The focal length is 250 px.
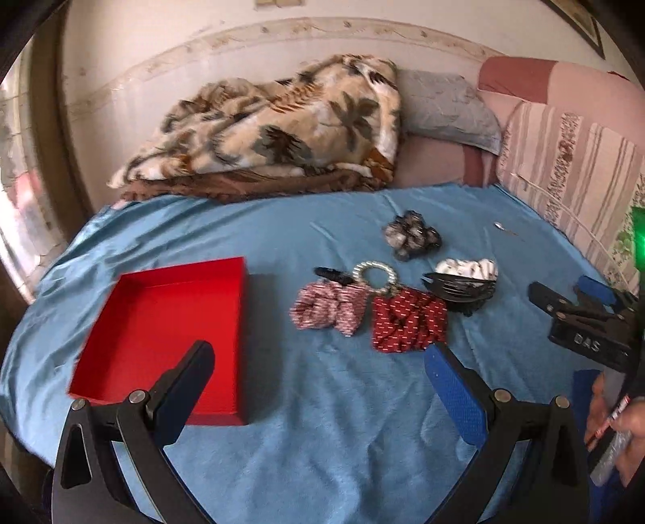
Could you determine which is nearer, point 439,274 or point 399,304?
point 399,304

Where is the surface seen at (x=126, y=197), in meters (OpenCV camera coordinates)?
(-0.693, -0.260, 0.655)

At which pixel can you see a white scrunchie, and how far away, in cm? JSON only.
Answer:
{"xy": [469, 267], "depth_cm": 29.0}

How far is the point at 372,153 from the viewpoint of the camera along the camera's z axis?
58.3 centimetres

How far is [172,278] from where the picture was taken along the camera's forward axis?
0.35 m

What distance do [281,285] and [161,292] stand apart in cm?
19.8

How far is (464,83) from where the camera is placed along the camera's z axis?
0.58 metres

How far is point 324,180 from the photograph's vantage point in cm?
59.7

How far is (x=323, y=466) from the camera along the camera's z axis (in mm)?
163

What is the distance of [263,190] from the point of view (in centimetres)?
59.2

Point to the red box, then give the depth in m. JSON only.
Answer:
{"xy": [161, 331], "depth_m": 0.278}

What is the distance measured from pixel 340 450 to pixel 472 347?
0.19 meters

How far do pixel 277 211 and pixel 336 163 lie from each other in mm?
199

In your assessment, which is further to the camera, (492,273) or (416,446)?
(492,273)

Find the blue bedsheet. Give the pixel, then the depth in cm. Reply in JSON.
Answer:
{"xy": [323, 443], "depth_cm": 18.1}

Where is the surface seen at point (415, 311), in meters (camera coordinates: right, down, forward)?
(0.102, 0.044, 0.251)

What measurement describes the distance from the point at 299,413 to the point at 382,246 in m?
0.30

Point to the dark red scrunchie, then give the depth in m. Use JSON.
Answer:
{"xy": [407, 322], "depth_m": 0.248}

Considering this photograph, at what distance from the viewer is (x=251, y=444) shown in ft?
0.58

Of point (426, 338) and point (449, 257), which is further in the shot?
point (449, 257)

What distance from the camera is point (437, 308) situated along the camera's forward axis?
0.26 meters

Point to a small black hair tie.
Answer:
(332, 273)
